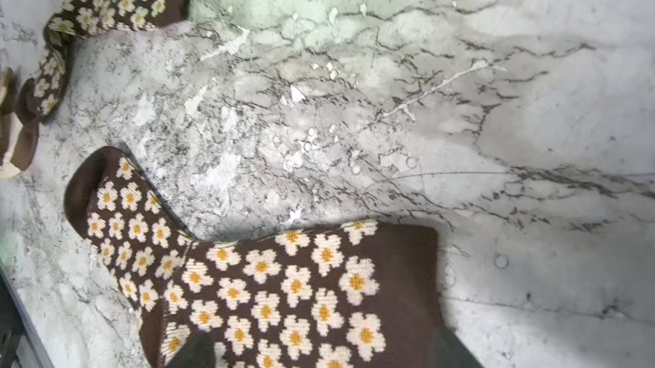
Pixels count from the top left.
**Question:** How far are you from the flowered sock at pixel (315, 306)? Measure from the fingertips.
**Answer:** Approx. 83 mm

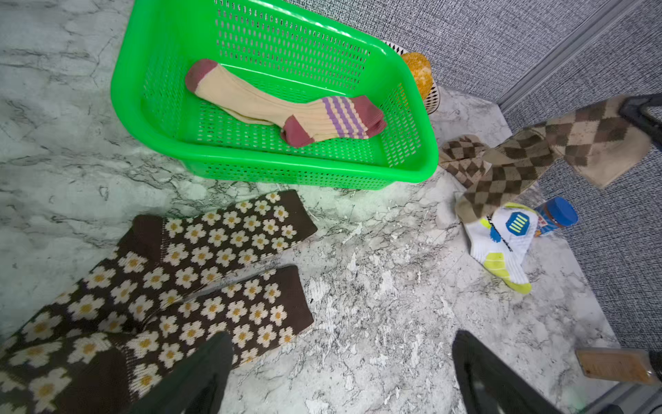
**Question:** How far are you from the cream brown-banded sock at pixel (332, 117)? Measure from the fingertips.
**Answer:** Approx. 354 mm

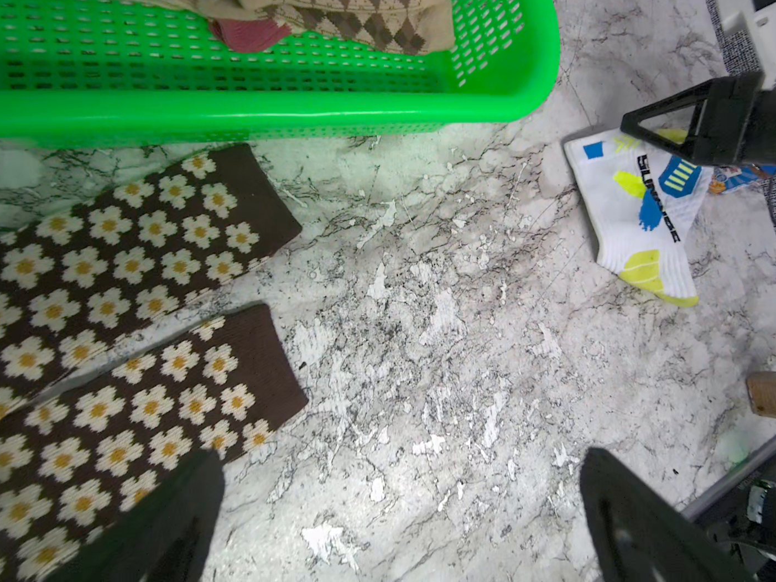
**Question:** How far are you from the white sock? Measure from the fingertips.
**Answer:** Approx. 406 mm

